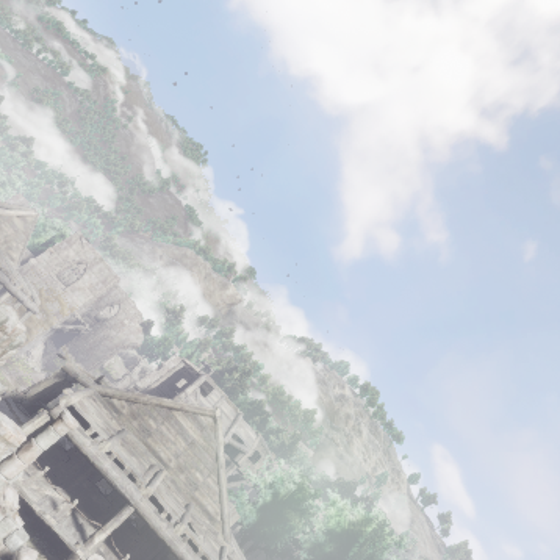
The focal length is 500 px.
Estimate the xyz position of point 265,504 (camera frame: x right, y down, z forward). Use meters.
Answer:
(-0.74, 14.32, 32.15)

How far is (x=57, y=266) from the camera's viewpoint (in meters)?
50.3

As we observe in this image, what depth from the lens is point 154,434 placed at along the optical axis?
72.3 feet

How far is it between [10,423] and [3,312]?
4513 millimetres

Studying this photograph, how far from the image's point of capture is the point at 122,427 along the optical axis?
21.6m

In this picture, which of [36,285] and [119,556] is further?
[36,285]

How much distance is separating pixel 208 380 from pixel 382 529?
2040 cm

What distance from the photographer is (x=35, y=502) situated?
1776 cm

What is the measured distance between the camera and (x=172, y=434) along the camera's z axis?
2213 centimetres

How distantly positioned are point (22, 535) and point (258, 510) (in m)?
18.2

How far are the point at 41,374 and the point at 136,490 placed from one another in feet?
121

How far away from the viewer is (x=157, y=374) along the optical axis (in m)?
73.7

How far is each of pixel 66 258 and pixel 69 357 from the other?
25.8 m

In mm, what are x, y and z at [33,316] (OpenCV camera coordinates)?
(-21934, 3425, 48910)

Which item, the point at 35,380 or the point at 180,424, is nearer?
the point at 180,424

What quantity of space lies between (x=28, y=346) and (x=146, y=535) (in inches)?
1354

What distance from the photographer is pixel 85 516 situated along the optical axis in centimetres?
1853

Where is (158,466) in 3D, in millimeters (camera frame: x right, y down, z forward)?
(-4806, 7713, 21359)

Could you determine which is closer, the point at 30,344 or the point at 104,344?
the point at 30,344

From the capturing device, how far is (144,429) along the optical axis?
867 inches

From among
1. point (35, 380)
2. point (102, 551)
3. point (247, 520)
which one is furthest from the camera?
point (35, 380)

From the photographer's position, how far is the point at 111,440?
64.5 feet

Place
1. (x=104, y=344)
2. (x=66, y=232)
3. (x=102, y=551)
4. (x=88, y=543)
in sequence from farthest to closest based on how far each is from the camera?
(x=104, y=344), (x=66, y=232), (x=102, y=551), (x=88, y=543)
